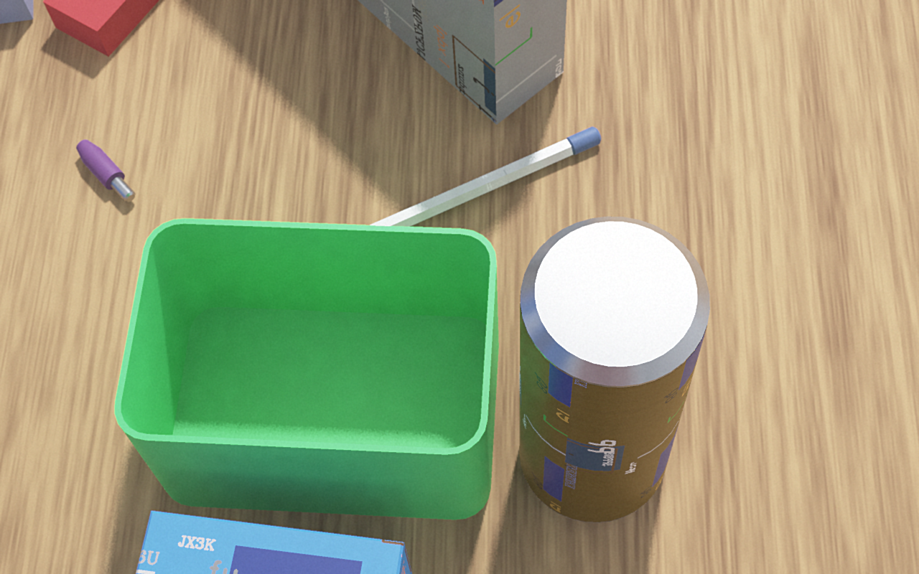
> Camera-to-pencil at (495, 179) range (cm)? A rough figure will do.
About 55 centimeters.
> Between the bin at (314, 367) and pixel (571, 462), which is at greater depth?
The bin at (314, 367).
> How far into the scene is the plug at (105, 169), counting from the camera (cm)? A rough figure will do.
Looks like 56 centimeters.
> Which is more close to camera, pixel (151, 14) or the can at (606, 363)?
The can at (606, 363) sits closer.
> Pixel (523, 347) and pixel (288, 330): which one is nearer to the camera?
Looks like pixel (523, 347).
